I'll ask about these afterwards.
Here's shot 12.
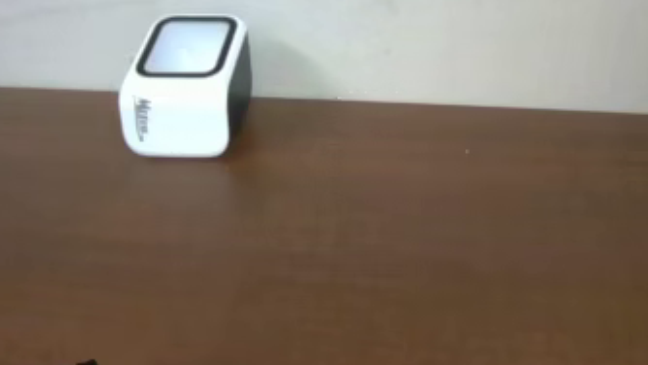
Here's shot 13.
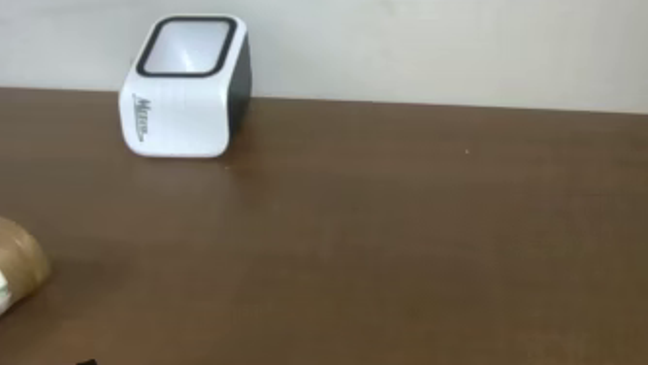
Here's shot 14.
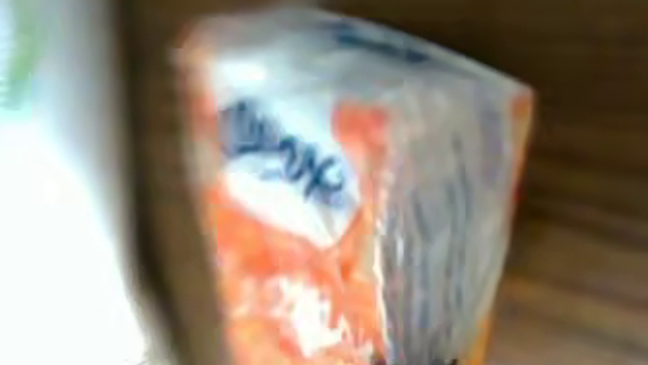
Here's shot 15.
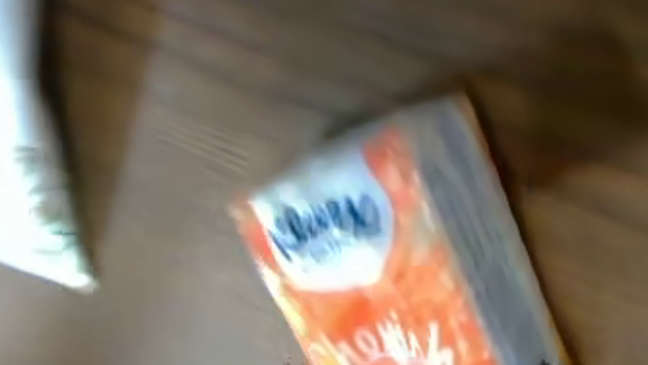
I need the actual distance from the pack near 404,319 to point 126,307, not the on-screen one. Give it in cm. 14.4
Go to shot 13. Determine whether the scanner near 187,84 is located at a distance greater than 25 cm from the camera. Yes
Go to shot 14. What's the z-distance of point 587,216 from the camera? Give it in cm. 8.8
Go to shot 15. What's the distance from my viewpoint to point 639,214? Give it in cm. 10.7
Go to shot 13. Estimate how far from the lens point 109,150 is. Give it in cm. 57.3
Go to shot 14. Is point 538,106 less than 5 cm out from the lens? No
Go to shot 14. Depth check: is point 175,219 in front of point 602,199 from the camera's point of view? No
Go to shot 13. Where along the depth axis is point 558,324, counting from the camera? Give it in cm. 34.2
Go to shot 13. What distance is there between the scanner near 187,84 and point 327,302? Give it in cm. 23.8
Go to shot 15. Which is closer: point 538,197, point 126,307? point 538,197
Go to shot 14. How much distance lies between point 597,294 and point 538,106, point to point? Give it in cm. 3.1
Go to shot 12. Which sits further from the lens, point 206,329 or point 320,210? point 320,210
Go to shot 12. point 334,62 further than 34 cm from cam Yes
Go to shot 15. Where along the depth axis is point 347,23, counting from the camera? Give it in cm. 13.1
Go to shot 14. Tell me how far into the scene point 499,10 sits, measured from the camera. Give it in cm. 8.5
